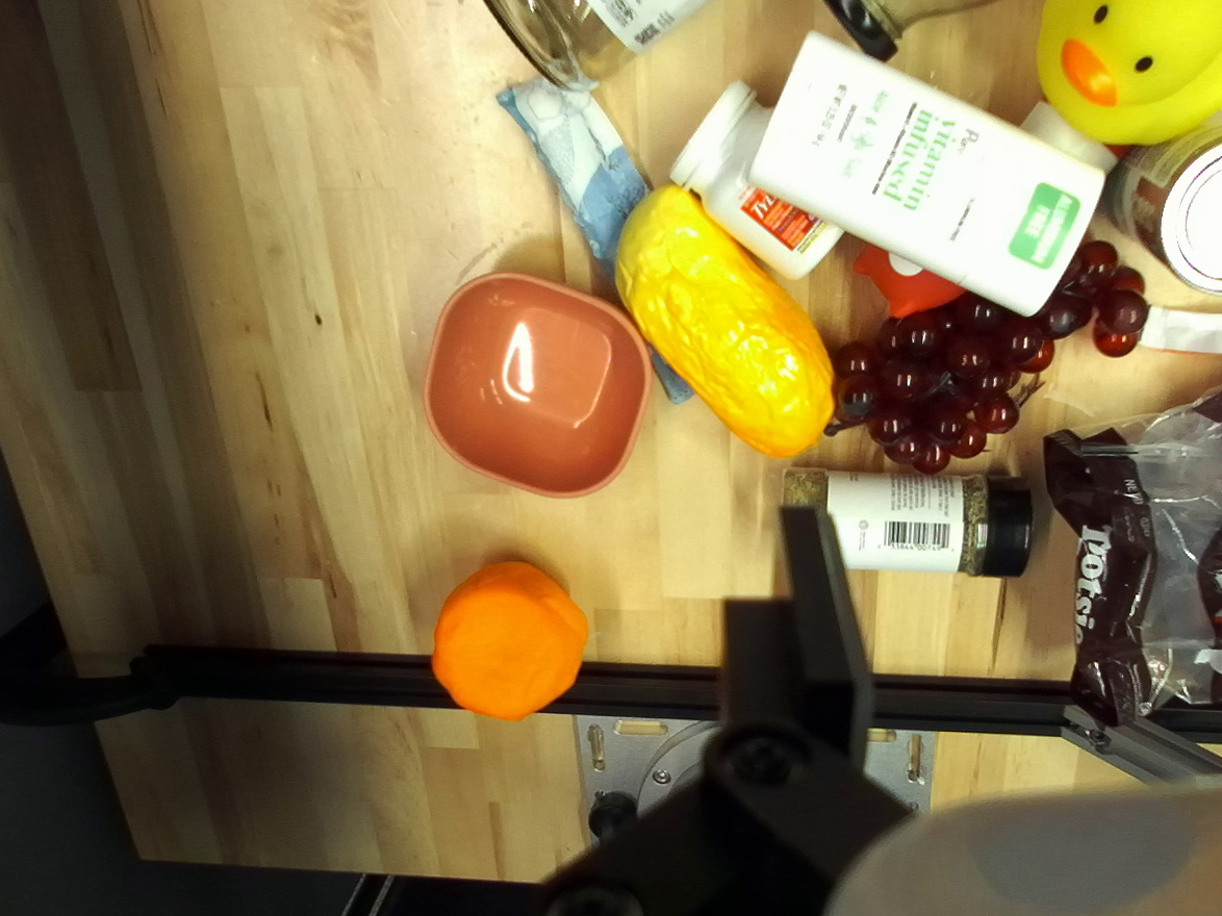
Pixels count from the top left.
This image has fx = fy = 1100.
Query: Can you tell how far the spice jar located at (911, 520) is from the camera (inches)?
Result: About 18.4 inches.
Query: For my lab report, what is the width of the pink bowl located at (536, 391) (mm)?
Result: Maybe 95 millimeters.
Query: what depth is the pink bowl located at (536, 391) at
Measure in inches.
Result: Its depth is about 19.5 inches.
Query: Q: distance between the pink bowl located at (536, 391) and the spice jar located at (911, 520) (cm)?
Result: I'd say 17.5 centimeters.
